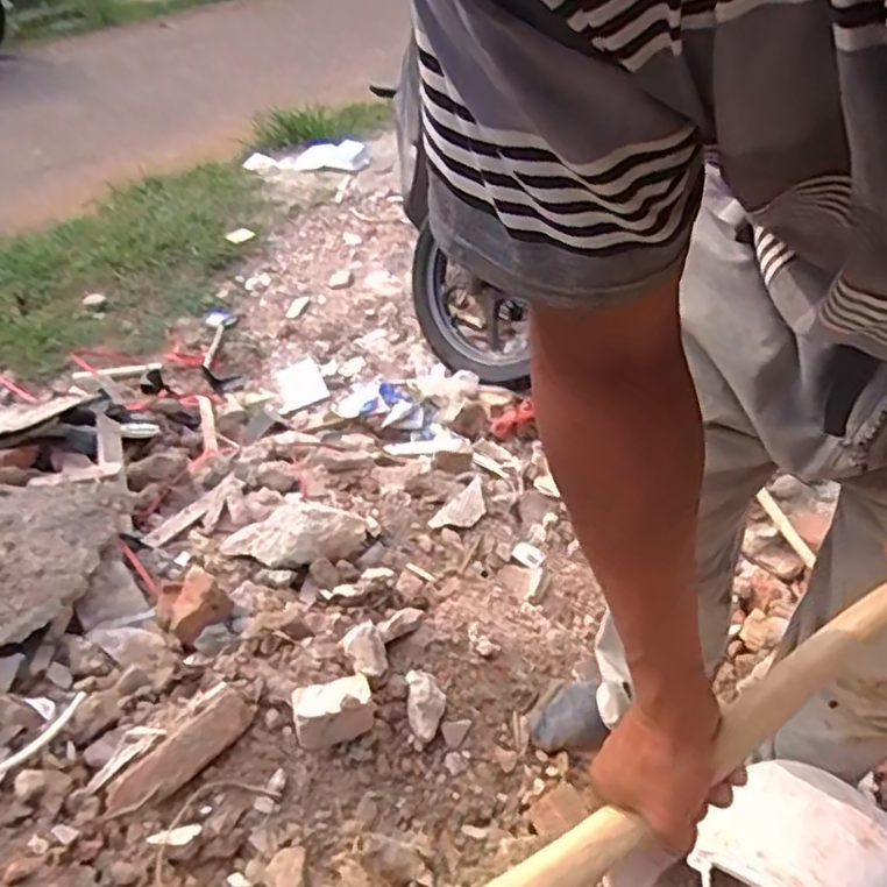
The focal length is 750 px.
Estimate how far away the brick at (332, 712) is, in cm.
84.5
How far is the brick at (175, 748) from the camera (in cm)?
78.3
